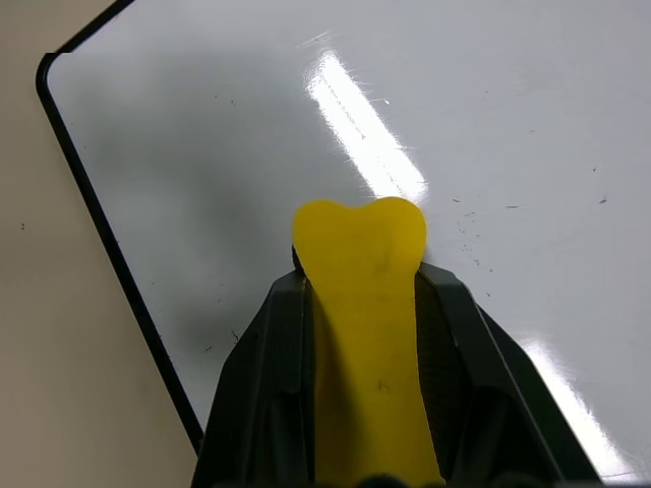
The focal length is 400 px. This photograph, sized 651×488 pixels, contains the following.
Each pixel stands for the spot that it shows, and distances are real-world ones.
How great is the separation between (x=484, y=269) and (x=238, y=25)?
107 millimetres

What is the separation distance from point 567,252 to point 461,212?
0.028 meters

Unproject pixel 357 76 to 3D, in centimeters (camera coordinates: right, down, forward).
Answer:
(1.1, -5.1, 12.1)

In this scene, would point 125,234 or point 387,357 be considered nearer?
point 387,357

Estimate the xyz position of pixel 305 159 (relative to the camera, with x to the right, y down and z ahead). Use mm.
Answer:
(-4, -25, 121)

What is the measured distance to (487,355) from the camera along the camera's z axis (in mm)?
66

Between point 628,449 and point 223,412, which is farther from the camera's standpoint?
point 628,449

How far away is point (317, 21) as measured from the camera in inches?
4.89

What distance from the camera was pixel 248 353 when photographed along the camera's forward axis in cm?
6.9

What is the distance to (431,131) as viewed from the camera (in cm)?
11.6

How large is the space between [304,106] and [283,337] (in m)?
0.079

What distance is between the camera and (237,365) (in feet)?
0.222

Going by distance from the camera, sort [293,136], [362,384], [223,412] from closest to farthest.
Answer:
1. [223,412]
2. [362,384]
3. [293,136]

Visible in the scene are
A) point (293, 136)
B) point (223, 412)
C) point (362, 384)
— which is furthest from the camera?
point (293, 136)

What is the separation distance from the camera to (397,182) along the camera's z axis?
0.377 feet

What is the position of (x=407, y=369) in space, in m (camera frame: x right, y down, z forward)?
(0.019, 0.027, 0.087)

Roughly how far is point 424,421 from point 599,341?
5.0 centimetres

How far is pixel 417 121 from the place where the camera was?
0.117 meters

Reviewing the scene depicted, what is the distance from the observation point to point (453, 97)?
117mm

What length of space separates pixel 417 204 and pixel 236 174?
0.055m

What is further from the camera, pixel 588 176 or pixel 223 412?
pixel 588 176

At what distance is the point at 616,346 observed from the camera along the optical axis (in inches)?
3.80

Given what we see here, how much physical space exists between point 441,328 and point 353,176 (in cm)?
5.9
